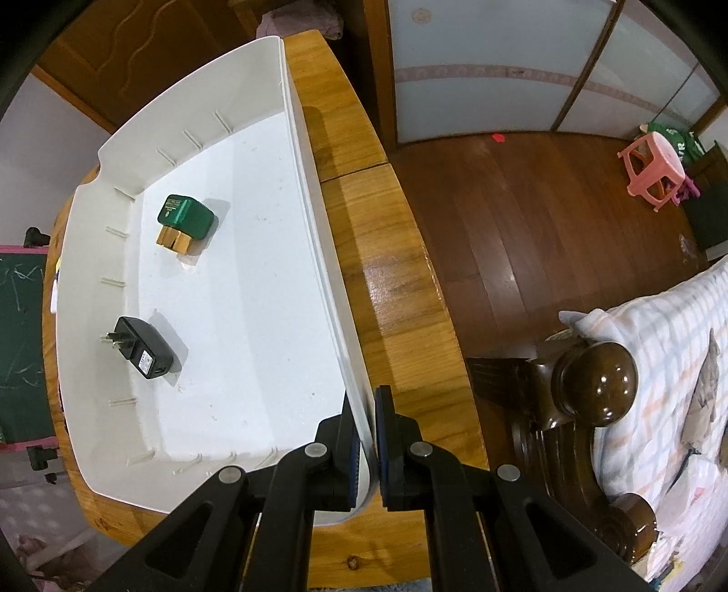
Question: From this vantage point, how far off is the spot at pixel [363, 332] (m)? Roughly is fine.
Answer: About 0.18 meters from the camera.

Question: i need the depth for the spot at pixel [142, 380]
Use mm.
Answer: Roughly 193 millimeters.

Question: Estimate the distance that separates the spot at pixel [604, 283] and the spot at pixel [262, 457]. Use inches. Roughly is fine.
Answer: roughly 45 inches

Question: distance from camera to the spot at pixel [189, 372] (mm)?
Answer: Close to 187 millimeters.

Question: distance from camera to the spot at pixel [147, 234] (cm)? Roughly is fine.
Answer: Looks like 21 centimeters.

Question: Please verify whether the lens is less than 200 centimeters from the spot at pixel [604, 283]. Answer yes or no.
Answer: yes

